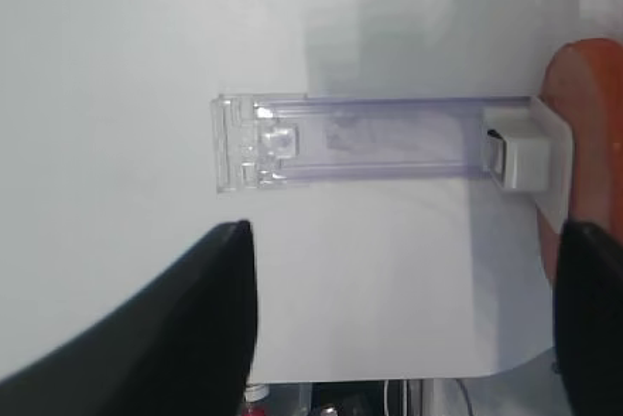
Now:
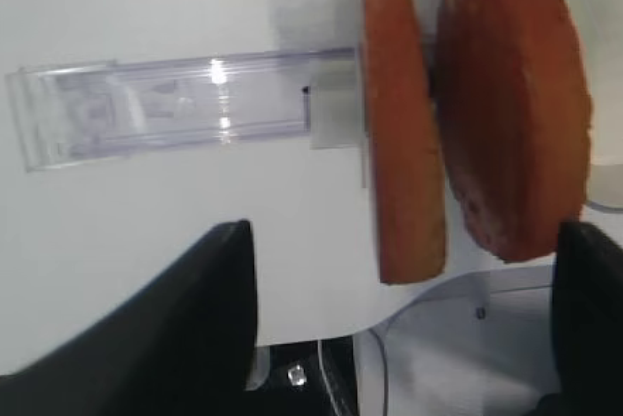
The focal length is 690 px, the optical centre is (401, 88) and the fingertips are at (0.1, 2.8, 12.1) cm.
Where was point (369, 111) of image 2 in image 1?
[606, 159]
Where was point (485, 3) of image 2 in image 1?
out of view
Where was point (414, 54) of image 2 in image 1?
out of view
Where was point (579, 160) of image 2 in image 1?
out of view
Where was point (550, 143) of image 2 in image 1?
out of view
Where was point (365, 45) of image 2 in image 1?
[602, 98]
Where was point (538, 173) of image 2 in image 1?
out of view
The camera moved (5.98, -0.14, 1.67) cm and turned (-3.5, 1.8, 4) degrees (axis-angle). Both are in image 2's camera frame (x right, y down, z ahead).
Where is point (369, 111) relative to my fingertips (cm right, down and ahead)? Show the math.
In image 1: (606, 159)
Lens distortion: small
With the camera's turn undone = (606, 159) rotated by (3.5, -1.8, -4) degrees = (585, 103)
Shift in x = 585 − 369 = 216 px
Pixels from centre = 585 − 401 = 184 px
Depth = (focal length × move right − pixels from centre × move ahead) / shift = (690 × 5.98 − 184 × 1.67) / 216 = (4126.2 − 307.28) / 216 = 3818.92 / 216 = 17.7 cm
Right of the camera = (x − centre x) × depth / focal length = (369 − 401) × 17.7 / 690 = -0.8 cm
Down from the camera = (y − centre y) × depth / focal length = (111 − 88) × 17.7 / 690 = 0.6 cm
From the fingertips = (right, down, depth) − fingertips = (-0.8, 0.6, 17.7) − (0.1, 2.8, 12.1) = (-0.9, -2.2, 5.6) cm
Would closing now pinch that exact spot? no
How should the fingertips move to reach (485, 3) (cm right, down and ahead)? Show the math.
In image 1: out of view, so can't triangulate
Depth by eye ≈ 19.9 cm
Right of the camera = (x − centre x) × depth / focal length = (485 − 401) × 19.9 / 690 = 2.4 cm
Down from the camera = (y − centre y) × depth / focal length = (3 − 88) × 19.9 / 690 = -2.5 cm
From the fingertips = (right, down, depth) − fingertips = (2.4, -2.5, 19.9) − (0.1, 2.8, 12.1) = (2.3, -5.3, 7.8) cm
Would closing now pinch that exact spot? no
